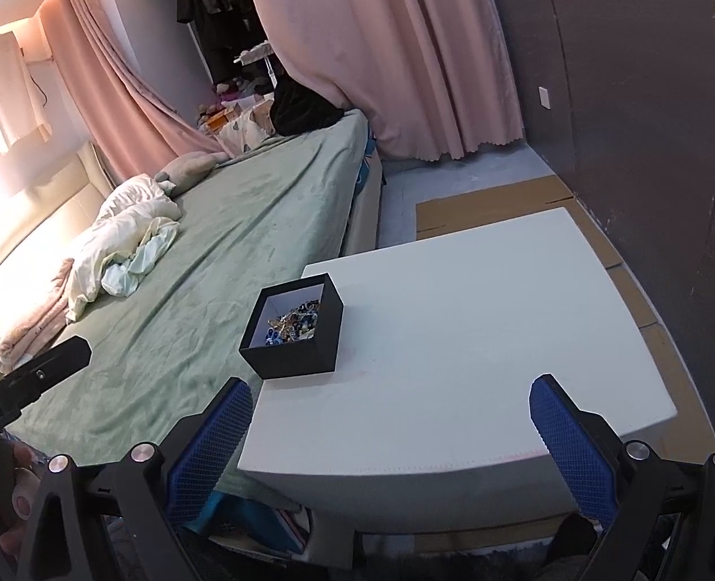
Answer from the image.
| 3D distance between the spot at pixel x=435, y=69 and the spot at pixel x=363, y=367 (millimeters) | 1588 |
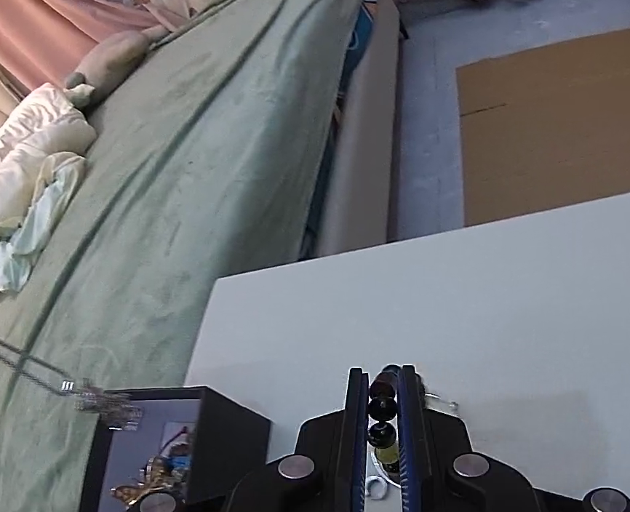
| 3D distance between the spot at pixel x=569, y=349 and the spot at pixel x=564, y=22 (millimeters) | 1309 |
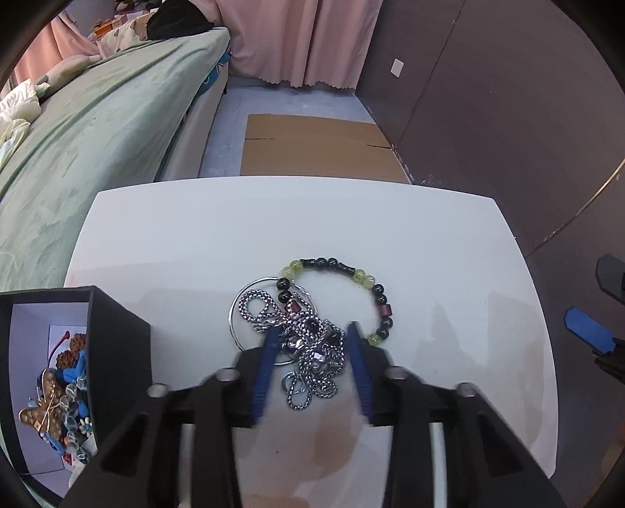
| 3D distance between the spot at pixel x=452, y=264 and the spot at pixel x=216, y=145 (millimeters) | 998 |
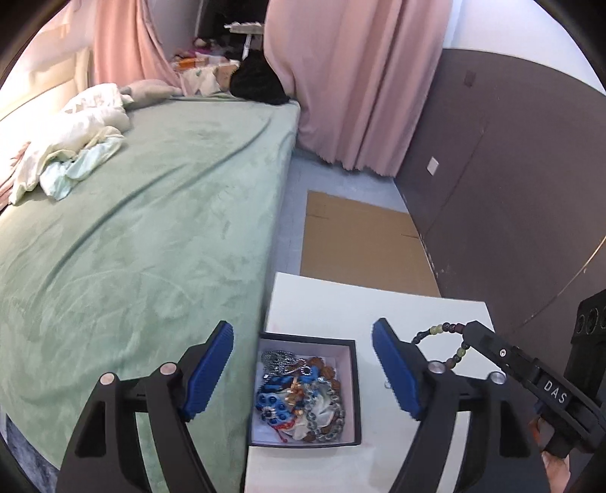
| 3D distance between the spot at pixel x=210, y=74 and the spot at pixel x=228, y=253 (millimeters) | 1582 |
